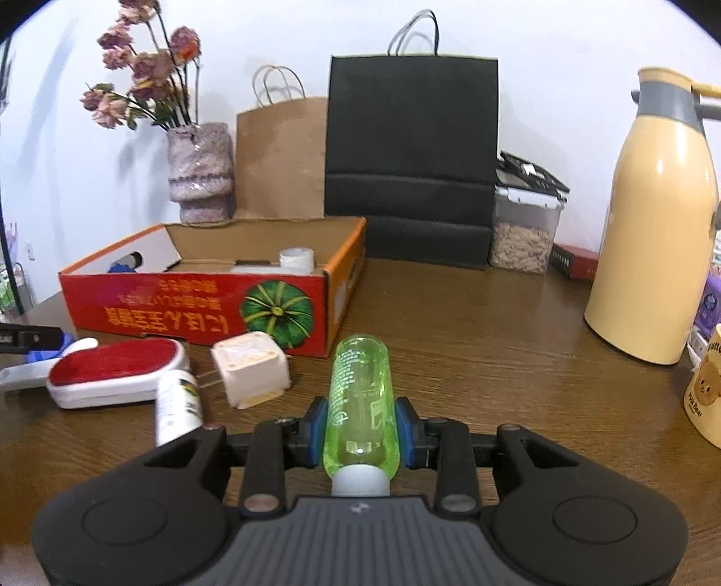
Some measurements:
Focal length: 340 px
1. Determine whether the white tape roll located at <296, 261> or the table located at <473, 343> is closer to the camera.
table
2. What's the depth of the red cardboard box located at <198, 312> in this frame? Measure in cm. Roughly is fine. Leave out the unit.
26
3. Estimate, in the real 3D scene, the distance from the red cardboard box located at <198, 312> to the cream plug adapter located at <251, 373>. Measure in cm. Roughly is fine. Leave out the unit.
9
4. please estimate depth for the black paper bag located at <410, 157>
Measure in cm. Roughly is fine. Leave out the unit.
43
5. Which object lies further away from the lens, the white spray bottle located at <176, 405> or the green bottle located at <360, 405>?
white spray bottle
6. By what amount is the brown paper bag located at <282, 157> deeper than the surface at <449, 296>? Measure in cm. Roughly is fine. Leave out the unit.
13
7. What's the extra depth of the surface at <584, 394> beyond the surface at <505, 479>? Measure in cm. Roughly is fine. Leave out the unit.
15
